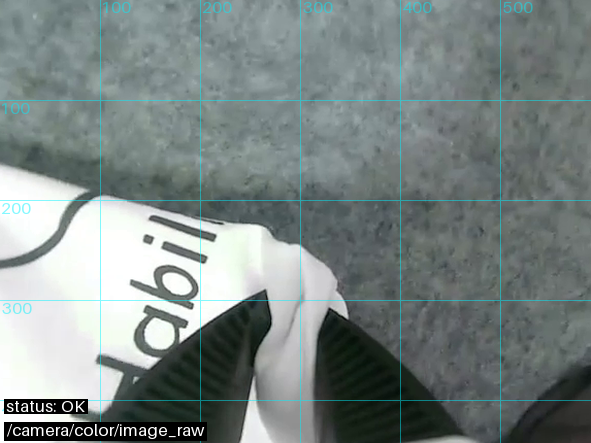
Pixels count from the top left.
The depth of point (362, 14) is 14.5 cm.
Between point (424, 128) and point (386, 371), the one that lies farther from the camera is point (424, 128).
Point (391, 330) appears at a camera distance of 16.2 cm.
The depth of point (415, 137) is 15.3 cm.
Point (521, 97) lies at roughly 15.4 cm from the camera.
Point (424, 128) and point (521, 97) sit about 3.5 cm from each other.
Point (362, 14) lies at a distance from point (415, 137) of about 4.2 cm.
